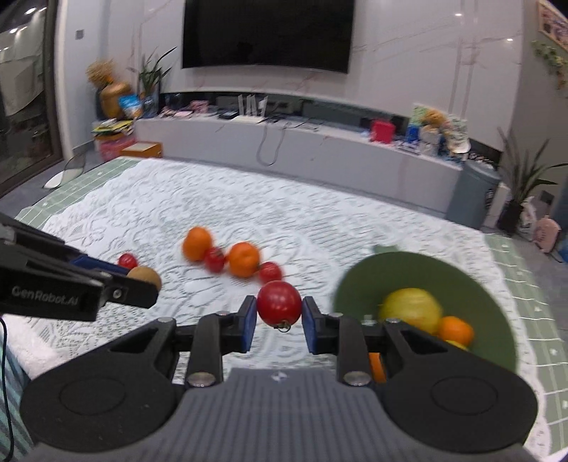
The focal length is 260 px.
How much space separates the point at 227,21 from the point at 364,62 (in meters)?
0.95

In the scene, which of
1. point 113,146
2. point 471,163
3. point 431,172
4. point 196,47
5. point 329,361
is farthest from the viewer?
point 113,146

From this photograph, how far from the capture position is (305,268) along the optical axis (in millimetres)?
359

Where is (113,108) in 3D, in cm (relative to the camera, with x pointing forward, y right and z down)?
(176.6, -143.5, -112.7)

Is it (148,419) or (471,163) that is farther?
(471,163)

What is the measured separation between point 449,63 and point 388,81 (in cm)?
45.8

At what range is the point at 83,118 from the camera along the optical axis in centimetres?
193.3

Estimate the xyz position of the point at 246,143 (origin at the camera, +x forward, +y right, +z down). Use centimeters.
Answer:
(163.0, -21.5, -62.0)

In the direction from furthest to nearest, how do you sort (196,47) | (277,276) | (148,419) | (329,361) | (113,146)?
(113,146), (196,47), (277,276), (329,361), (148,419)

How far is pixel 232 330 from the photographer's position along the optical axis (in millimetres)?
101

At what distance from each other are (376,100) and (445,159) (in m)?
0.58

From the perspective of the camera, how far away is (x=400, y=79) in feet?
4.36

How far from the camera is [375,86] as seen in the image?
4.628 feet

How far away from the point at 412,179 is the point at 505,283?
121.8cm

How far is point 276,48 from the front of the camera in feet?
4.51

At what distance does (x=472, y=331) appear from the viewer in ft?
0.72

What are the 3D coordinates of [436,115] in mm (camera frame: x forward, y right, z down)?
(1324, 980, -776)

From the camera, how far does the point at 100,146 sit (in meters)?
1.82

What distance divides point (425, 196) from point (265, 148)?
1042mm

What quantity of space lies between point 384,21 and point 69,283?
1875 millimetres

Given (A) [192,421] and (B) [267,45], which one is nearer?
(A) [192,421]

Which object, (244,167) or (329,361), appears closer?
(329,361)

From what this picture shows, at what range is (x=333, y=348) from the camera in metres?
0.10
